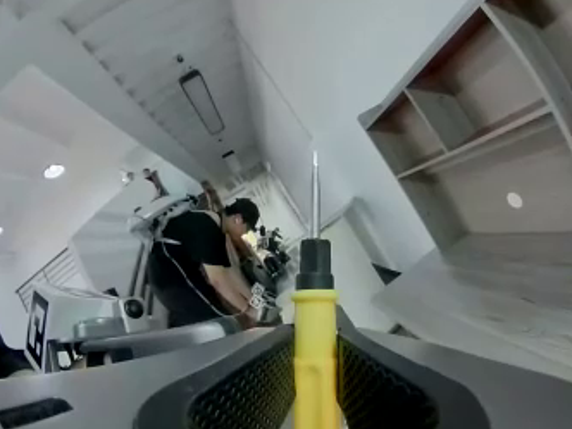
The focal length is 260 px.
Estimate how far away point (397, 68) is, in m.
0.78
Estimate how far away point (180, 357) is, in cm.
7.2
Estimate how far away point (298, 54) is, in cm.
132.4
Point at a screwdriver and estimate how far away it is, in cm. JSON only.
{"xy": [317, 424], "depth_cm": 9.0}
